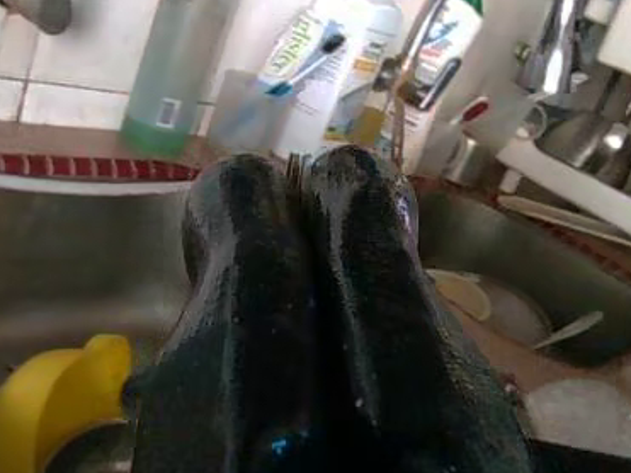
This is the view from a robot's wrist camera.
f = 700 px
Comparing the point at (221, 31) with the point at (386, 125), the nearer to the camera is the point at (221, 31).
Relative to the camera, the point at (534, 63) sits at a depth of 0.85 metres.
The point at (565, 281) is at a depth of 0.80 metres.
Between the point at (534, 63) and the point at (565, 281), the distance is 0.27 metres.
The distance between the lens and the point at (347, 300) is 0.07 metres.
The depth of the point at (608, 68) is 0.90 metres.
